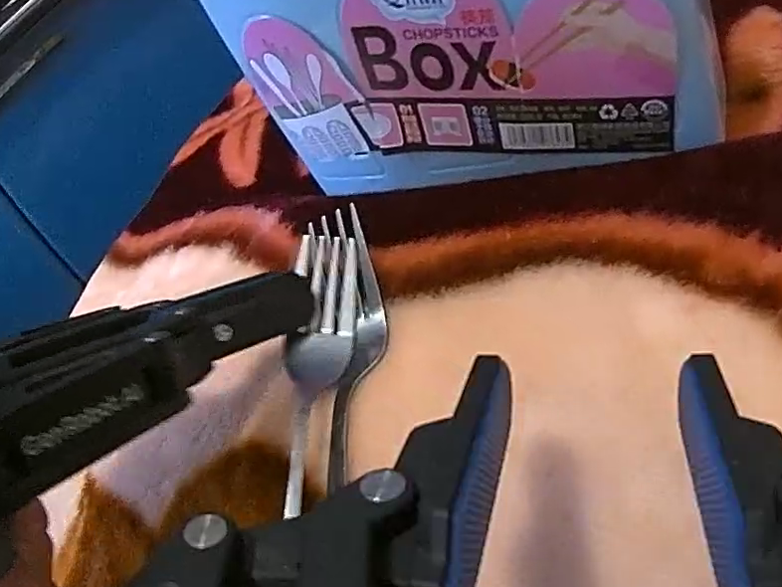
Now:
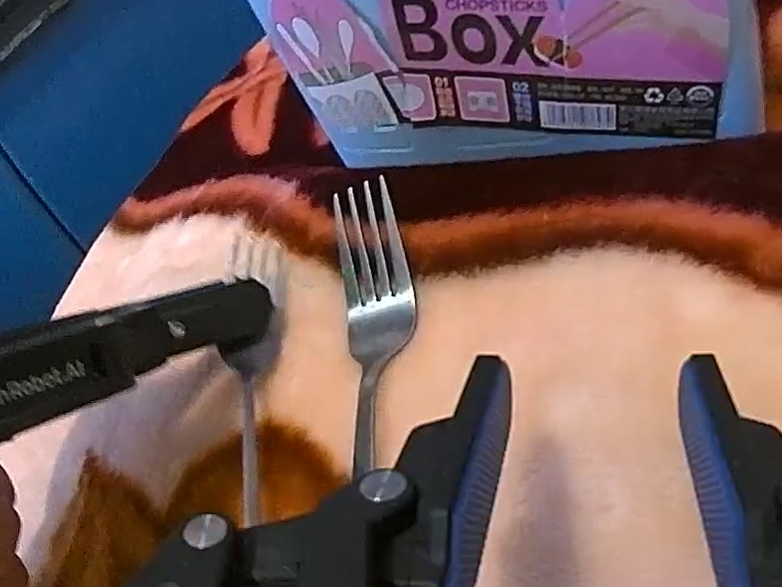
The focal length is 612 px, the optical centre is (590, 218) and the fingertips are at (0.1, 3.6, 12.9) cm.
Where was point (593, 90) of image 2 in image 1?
[549, 109]
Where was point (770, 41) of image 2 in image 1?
[730, 51]
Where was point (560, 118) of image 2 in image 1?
[521, 139]
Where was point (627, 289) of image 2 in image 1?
[585, 303]
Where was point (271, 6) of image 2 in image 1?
[243, 43]
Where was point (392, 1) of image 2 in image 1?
[353, 34]
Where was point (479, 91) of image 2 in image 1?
[441, 116]
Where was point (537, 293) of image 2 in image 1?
[502, 311]
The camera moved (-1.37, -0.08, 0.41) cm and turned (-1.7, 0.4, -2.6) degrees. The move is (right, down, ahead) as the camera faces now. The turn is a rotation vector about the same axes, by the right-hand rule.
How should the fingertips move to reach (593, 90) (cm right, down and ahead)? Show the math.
Same point in image 1: (549, 109)
Lens distortion: small
With the camera's turn undone = (549, 109) rotated by (1.7, -0.4, 2.6) degrees = (550, 88)
Disparity in x = 550 − 593 = -43 px
Pixels from centre = 550 − 590 = -40 px
Depth = (focal length × move right − pixels from centre × move ahead) / disparity = (612 × (-1.37) − (-40) × 0.41) / (-43) = (-838.44 − (-16.4)) / (-43) = -822.04 / (-43) = 19.1 cm
Right of the camera = (x − centre x) × depth / focal length = (593 − 590) × 19.1 / 612 = 0.1 cm
Down from the camera = (y − centre y) × depth / focal length = (90 − 218) × 19.1 / 612 = -4.0 cm
From the fingertips = (right, down, depth) − fingertips = (0.1, -4.0, 19.1) − (0.1, 3.6, 12.9) = (0.0, -7.6, 6.2) cm
Would closing now pinch that exact spot? no
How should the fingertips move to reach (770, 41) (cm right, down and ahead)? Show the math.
Same point in image 1: (730, 51)
Lens distortion: too large to triangulate
Depth by eye ≈ 23.9 cm
Right of the camera ≈ 7.5 cm
Down from the camera ≈ -7.4 cm
From the fingertips = (right, down, depth) − fingertips = (7.5, -7.4, 23.9) − (0.1, 3.6, 12.9) = (7.4, -11.0, 11.0) cm
Would closing now pinch that exact spot? no
